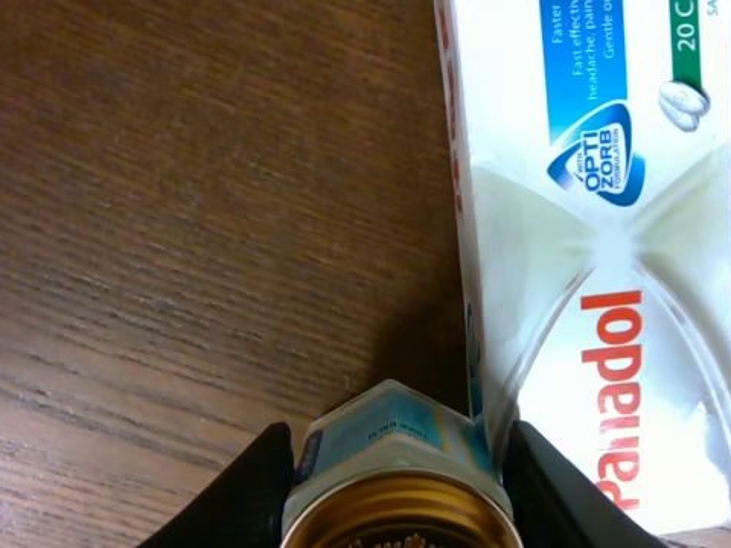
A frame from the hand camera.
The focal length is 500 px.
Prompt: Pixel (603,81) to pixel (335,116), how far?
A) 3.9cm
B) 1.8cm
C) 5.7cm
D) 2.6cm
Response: C

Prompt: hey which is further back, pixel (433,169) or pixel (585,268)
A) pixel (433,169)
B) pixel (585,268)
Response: A

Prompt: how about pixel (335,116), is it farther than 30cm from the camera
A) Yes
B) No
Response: B

